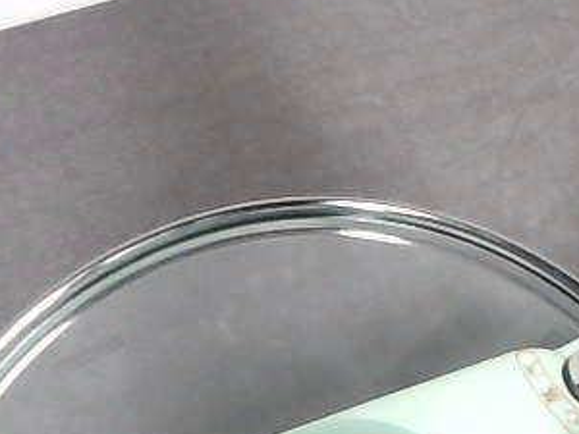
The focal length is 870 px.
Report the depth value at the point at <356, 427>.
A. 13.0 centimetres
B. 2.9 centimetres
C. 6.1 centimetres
A. 13.0 centimetres
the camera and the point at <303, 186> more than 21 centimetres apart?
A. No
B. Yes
B. Yes
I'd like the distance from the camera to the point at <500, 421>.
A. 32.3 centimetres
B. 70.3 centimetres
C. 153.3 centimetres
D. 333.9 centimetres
A. 32.3 centimetres
